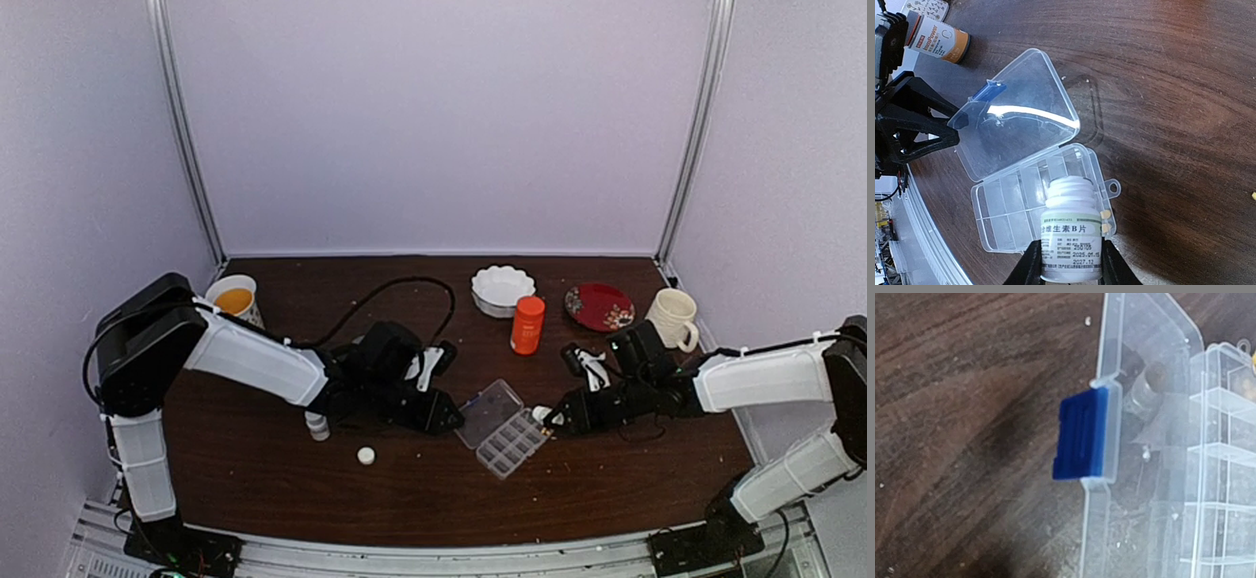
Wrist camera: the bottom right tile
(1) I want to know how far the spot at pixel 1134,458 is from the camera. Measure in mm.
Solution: 109
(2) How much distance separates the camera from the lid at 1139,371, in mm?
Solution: 112
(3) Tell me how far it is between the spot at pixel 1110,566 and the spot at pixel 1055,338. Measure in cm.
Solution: 8.5
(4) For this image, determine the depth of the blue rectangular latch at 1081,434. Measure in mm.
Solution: 94
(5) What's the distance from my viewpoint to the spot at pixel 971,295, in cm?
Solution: 12.0
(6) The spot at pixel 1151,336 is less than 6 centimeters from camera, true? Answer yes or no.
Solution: No
